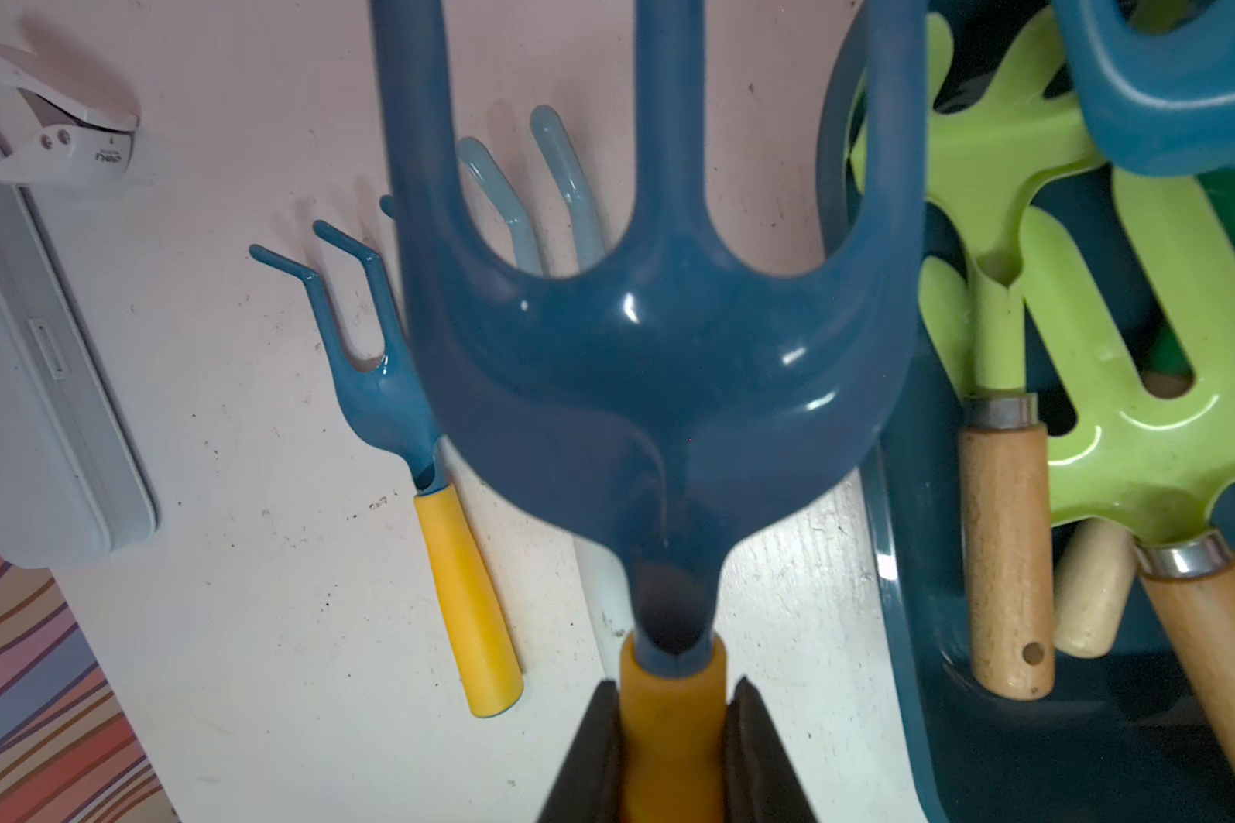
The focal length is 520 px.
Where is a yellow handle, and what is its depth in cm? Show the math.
Location: (462, 583)
Endpoints: (434, 493), (501, 711)
Size in pixels = √((501 − 434)² + (711 − 493)²) = 228 px
Real size ≈ 9.8 cm
Depth = focal length × real size / size in pixels = 520 × 9.8 / 228 = 22.4 cm
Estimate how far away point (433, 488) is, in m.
0.224
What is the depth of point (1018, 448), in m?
0.148
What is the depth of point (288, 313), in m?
0.234
